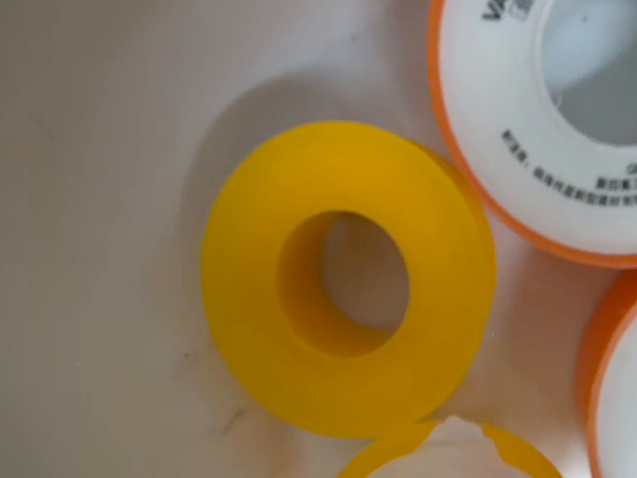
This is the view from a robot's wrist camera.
The depth of the spot at column 486, row 121 is 9.6 cm.
A straight line from the spot at column 287, row 68 to the spot at column 486, row 121 would be 5.1 cm long.
Relative to the camera, the spot at column 296, row 0 sits at a depth of 11.6 cm.
